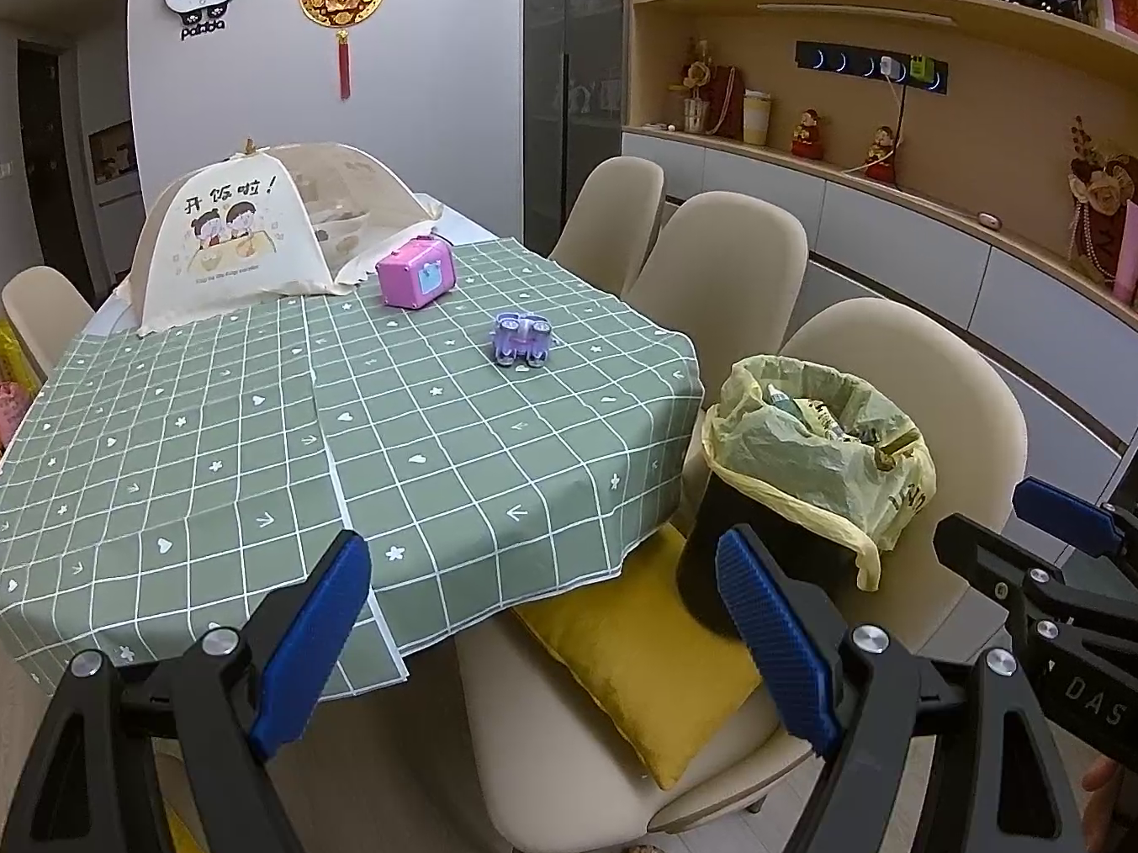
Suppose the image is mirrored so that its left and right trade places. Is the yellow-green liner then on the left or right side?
left

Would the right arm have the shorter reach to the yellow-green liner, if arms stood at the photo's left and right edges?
yes

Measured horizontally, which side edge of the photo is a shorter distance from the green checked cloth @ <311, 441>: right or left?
left

